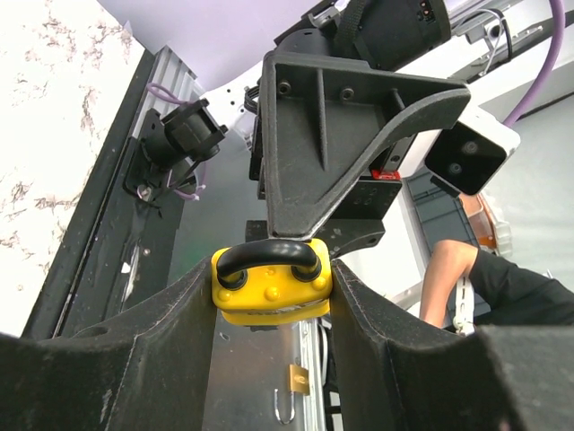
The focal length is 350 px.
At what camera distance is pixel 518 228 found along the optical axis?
2.356 metres

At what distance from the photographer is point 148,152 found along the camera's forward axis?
1.907 feet

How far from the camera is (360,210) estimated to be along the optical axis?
24.7 cm

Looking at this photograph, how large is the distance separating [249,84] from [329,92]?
397 millimetres

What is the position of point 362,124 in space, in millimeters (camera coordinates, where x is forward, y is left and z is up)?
(159, -33, 43)

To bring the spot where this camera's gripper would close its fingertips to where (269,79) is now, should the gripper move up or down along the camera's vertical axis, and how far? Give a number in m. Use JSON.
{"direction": "up", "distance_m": 0.078}

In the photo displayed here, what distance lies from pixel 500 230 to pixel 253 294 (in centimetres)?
230.1

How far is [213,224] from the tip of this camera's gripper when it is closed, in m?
0.550

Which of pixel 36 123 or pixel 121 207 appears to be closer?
pixel 36 123

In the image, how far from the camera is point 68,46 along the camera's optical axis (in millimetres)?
540

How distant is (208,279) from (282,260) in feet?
0.098

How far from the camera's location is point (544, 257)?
2.224m

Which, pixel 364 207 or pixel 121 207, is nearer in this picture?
pixel 364 207

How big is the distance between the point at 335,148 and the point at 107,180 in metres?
0.465

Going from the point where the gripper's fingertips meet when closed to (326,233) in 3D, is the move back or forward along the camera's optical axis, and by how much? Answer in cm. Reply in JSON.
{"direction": "forward", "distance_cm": 9.1}

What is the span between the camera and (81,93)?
0.527 meters

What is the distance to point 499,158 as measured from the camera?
0.209m

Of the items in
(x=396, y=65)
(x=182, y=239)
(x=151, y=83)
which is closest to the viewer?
(x=396, y=65)

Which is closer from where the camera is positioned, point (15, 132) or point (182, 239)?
point (15, 132)

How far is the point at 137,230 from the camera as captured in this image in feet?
1.720

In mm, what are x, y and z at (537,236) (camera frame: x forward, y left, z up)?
(2285, -1633, -110)

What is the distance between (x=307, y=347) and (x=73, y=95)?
66.9cm

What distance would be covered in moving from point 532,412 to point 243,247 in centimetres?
8.8

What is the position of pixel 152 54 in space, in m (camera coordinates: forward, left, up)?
(0.725, 0.286, 0.344)

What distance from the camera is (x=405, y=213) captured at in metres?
2.433

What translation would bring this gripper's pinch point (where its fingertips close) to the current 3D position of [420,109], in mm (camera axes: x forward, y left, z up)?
(7, -65, 68)

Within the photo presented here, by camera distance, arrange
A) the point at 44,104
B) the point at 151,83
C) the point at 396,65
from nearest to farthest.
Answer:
the point at 396,65, the point at 44,104, the point at 151,83
